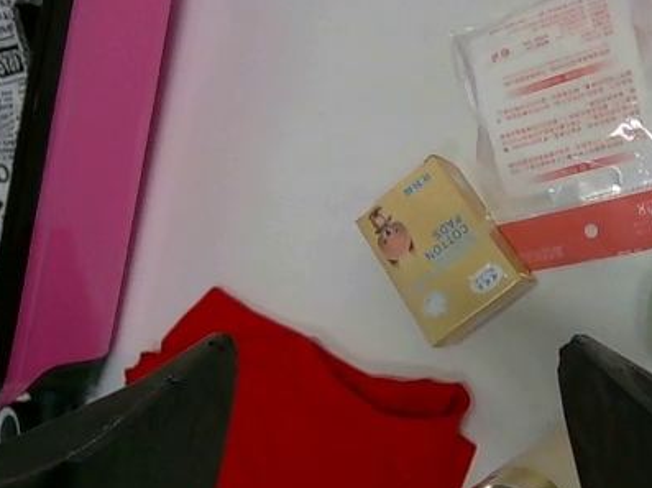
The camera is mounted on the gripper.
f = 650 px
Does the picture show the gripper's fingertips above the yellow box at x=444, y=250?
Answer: no
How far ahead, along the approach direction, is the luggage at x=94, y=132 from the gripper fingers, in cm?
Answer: ~29.3 cm
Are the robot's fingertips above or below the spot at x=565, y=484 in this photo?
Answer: above
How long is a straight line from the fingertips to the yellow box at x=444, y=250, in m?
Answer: ~0.216 m
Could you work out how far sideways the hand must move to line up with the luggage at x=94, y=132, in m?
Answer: left: 0.222 m
